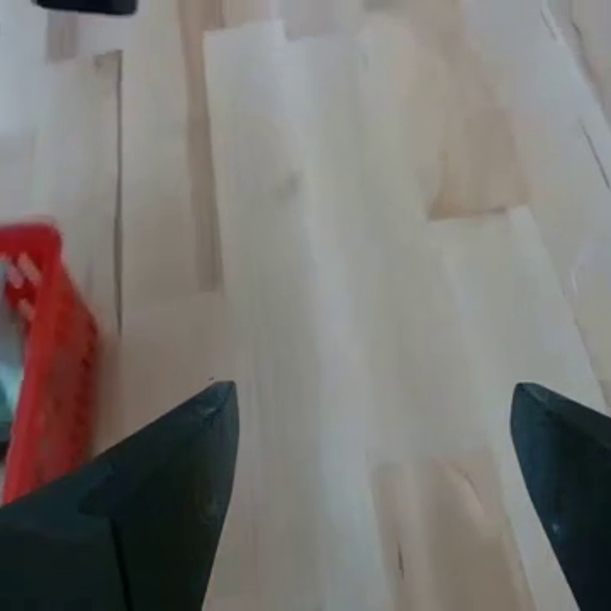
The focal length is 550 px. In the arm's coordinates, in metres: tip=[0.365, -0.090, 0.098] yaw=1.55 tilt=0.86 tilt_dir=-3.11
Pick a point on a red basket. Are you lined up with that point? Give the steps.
Red basket: at (53, 426)
Going straight down, the gripper lands at: (375, 493)
Gap right in the picture ~ -0.098 m
Gap up in the picture ~ 0.014 m
Picture right, in the arm's axes = (cos(yaw), sin(yaw)) = (cos(1.55), sin(1.55)) = (0.021, 1.000)
Picture up, in the arm's axes = (-sin(yaw), cos(yaw)) = (-1.000, 0.021)
Move = gap right * picture right + gap up * picture up = -0.098 * (0.021, 1.000) + 0.014 * (-1.000, 0.021) = (-0.016, -0.098) m
Target = tip + move = (0.365, -0.090) + (-0.016, -0.098) = (0.349, -0.188) m
Length of the move = sqrt((-0.016)**2 + (-0.098)**2) = 0.099 m
Lined up (within 0.02 m)? 0.099 >= 0.02, so no
